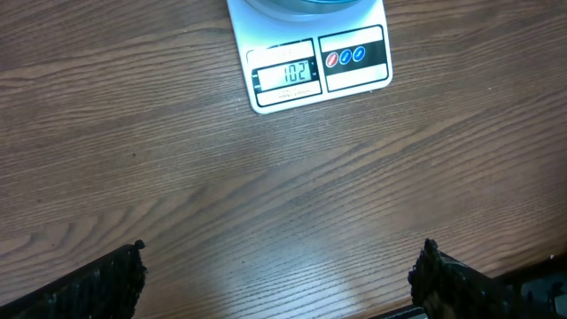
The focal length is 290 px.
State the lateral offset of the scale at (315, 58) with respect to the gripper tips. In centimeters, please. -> Roughly 3.2 cm right for the scale at (315, 58).
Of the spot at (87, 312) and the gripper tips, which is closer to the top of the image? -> The gripper tips are nearer the top of the image than the spot at (87, 312).
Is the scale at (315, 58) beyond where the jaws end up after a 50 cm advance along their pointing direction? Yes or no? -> no
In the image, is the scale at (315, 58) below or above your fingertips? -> In the image, the scale at (315, 58) is above the fingertips.
